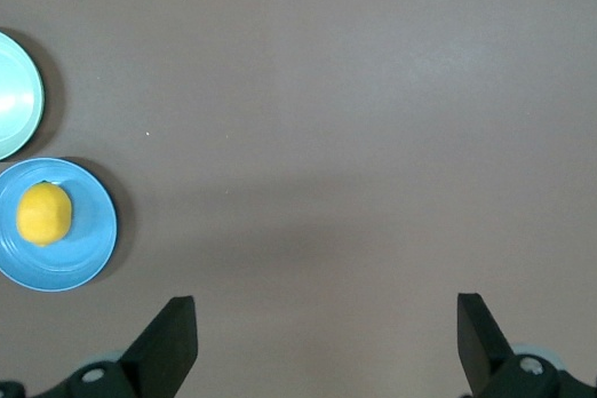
the lemon longest visible dimension: 3.5 in.
